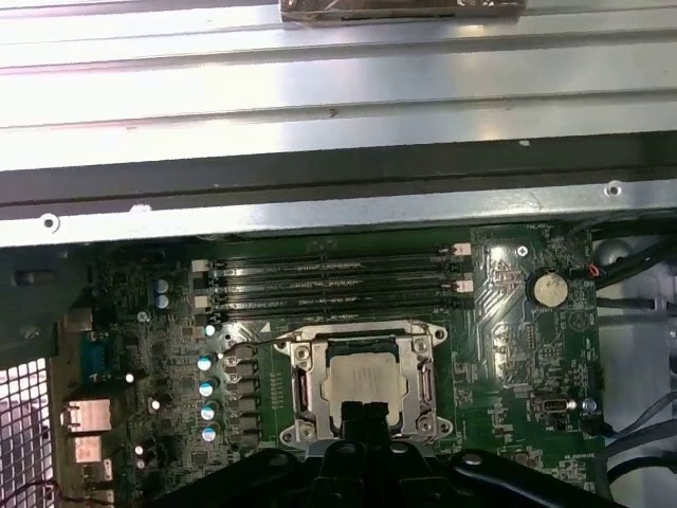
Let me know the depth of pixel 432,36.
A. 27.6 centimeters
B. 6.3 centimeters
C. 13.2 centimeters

A

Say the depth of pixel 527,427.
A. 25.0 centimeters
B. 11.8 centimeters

A

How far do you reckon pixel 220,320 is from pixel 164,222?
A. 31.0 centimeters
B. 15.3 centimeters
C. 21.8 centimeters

B

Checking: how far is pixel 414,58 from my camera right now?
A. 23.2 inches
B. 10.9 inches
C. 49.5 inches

B

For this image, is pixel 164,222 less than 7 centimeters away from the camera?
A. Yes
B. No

B

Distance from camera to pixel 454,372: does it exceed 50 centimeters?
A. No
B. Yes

A

